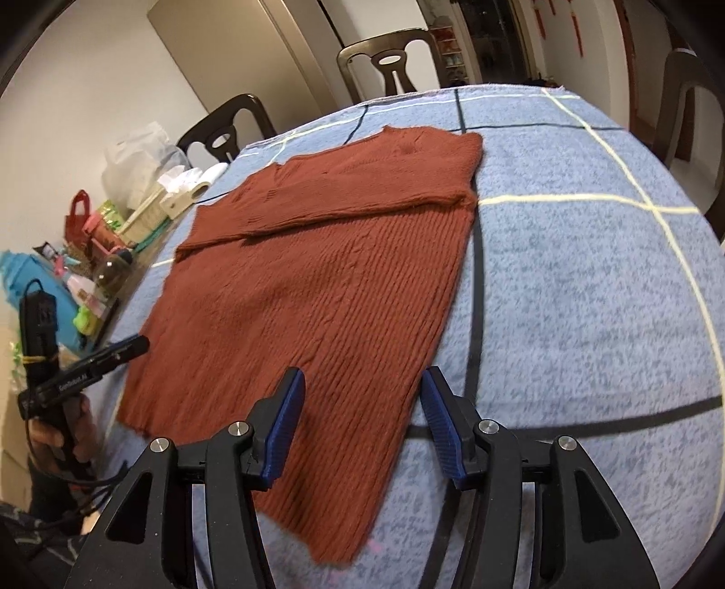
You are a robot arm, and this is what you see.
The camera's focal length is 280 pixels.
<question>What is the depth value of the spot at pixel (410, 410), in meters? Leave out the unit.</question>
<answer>0.116</answer>
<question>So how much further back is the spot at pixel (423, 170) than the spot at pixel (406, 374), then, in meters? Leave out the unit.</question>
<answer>0.085</answer>
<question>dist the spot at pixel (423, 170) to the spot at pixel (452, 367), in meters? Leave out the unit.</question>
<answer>0.165</answer>
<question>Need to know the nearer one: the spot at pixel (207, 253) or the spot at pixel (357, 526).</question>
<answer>spot at pixel (357, 526)</answer>
